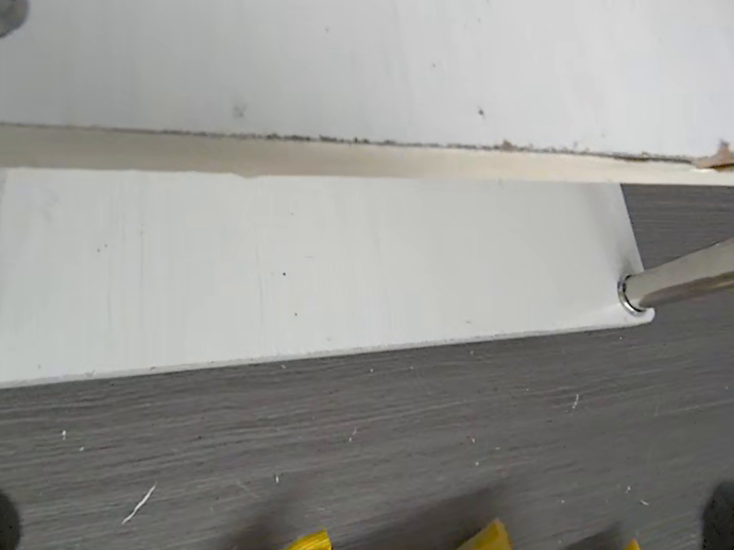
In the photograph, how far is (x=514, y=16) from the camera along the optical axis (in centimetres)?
15.8

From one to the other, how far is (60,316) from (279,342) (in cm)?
12.1

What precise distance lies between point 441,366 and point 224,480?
17.9 centimetres

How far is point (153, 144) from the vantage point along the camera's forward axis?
0.370ft

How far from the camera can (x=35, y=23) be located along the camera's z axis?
10.4cm

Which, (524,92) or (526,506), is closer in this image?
(524,92)

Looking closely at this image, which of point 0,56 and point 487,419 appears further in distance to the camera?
point 487,419

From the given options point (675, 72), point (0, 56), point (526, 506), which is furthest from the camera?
point (526, 506)

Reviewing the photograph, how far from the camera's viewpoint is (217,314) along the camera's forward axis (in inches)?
16.06

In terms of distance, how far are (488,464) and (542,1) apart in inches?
17.07

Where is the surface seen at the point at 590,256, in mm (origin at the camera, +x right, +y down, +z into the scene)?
(173, -18, 567)

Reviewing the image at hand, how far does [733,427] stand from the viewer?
69.6cm

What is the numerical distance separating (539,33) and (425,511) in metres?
0.409

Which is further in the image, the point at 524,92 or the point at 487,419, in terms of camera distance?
the point at 487,419

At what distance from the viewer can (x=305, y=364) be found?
49.9cm

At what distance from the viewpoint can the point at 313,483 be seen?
0.485 meters

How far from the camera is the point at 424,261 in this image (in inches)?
19.20

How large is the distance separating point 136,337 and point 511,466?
12.02 inches

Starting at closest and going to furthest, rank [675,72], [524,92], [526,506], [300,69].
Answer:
[300,69]
[524,92]
[675,72]
[526,506]

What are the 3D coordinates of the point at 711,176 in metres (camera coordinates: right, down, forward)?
(0.090, -0.025, 0.189)

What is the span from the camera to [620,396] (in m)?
0.637

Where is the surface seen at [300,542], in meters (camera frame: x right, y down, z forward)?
(-0.038, 0.136, 0.437)

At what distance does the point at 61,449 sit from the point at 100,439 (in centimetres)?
2.1
